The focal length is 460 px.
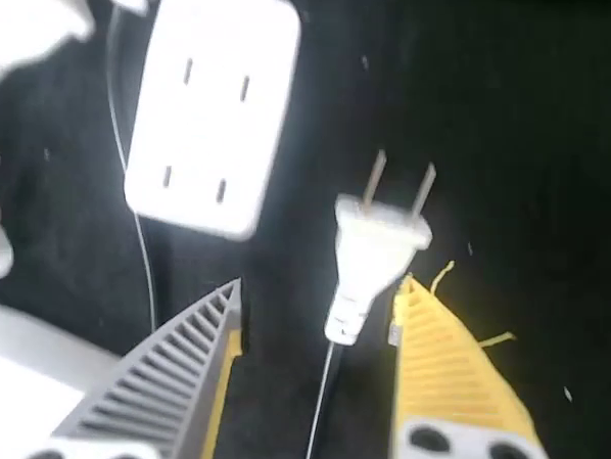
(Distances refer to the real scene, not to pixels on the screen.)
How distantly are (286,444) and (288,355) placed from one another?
0.031m

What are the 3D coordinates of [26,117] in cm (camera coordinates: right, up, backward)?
(-7.2, 2.9, -11.8)

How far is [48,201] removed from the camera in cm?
12.4

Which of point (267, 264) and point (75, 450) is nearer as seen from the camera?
point (75, 450)

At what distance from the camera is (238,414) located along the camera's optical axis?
0.468 feet

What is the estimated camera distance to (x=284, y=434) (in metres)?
0.145

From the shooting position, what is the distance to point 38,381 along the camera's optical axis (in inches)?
5.06

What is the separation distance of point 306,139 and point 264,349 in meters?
0.062

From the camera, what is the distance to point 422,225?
12.4cm

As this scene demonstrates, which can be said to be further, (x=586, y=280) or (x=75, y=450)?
(x=586, y=280)

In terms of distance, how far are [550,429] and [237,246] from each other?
4.33 inches

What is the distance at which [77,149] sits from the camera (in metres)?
0.120

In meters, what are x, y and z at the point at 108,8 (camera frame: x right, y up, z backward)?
(-0.047, 0.053, -0.111)

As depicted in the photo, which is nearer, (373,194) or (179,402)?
(179,402)

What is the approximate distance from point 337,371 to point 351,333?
13 millimetres

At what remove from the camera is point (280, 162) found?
122 millimetres

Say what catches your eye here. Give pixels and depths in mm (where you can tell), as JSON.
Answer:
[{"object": "outlet", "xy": [208, 112]}, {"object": "plug", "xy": [372, 246], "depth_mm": 120}]

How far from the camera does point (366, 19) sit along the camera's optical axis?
0.113 metres
